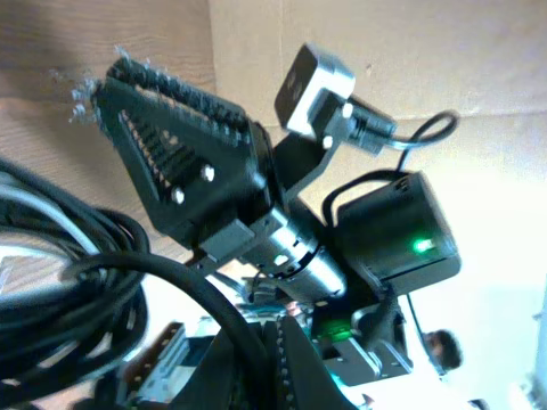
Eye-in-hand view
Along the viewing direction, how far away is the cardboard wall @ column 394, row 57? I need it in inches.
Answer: approximately 32.1 in
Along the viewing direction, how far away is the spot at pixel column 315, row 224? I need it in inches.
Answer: approximately 9.5 in
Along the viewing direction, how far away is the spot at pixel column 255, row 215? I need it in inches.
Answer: approximately 7.5 in
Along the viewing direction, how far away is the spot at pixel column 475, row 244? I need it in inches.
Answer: approximately 35.7 in
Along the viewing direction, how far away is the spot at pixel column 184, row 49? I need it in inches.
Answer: approximately 28.7 in
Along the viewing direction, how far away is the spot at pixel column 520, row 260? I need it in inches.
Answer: approximately 35.3 in
